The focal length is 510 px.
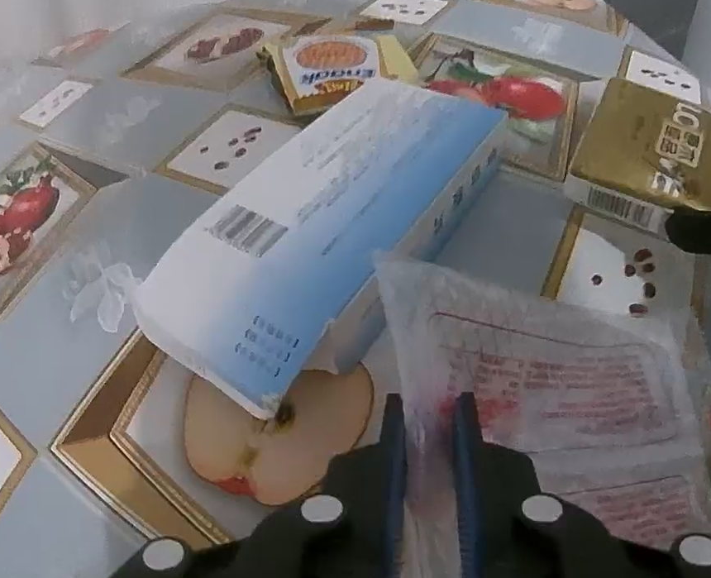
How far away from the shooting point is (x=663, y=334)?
16.6 centimetres

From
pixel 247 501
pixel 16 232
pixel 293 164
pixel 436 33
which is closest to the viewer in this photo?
pixel 247 501

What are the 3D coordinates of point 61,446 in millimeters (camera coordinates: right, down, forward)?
(-112, 58, 162)

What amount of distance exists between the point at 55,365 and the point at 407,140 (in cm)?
17.2

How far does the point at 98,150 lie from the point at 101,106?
6.4cm

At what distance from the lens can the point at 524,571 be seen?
0.211 ft

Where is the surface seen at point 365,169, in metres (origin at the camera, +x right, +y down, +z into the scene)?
(0.003, -0.045, 0.189)

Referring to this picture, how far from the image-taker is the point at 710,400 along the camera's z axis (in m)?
0.147

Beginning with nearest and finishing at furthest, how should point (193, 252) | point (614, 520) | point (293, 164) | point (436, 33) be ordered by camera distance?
point (614, 520), point (193, 252), point (293, 164), point (436, 33)

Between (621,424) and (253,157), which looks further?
(253,157)

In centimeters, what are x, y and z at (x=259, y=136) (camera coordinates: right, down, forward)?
(-5.3, -8.1, 26.3)

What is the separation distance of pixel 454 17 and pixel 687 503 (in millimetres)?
357

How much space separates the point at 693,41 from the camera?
40.17 inches

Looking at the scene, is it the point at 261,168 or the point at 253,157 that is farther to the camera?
the point at 253,157

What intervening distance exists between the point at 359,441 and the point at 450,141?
121mm

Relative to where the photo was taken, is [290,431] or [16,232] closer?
[290,431]

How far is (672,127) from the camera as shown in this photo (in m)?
0.157

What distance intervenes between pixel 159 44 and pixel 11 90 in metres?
0.166

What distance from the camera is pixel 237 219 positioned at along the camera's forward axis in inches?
6.99

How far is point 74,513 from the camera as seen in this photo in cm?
14.6

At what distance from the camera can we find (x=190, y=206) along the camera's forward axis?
0.771 ft

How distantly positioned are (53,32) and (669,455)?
1.191 meters

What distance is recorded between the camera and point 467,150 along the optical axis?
0.194m
